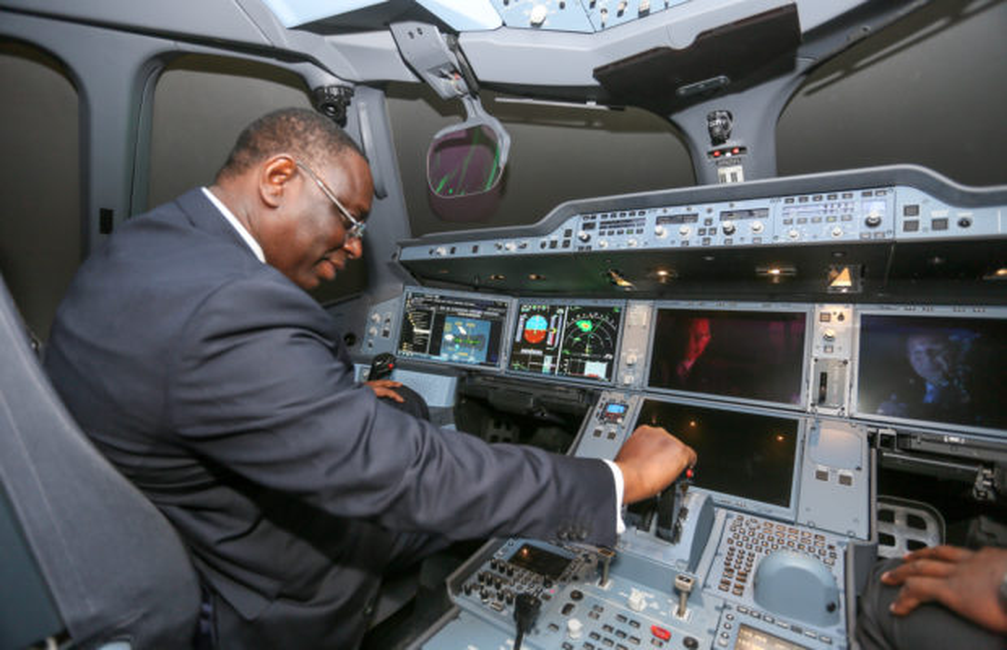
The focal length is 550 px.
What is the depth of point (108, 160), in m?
1.64
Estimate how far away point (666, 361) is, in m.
1.43
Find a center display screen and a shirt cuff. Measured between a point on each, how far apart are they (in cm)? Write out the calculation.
Center display screen: at (733, 449), depth ≈ 119.3 cm
Shirt cuff: at (618, 496), depth ≈ 63.1 cm
Gap across the image ≈ 37.3 cm
Depth gap = 119.3 - 63.1 = 56.2 cm
Total distance = sqrt(gap across the image^2 + depth gap^2) = sqrt(37.3^2 + 56.2^2) = 67.5 cm
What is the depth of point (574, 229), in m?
1.36
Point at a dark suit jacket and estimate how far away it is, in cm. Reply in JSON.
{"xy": [280, 429], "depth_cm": 52.7}
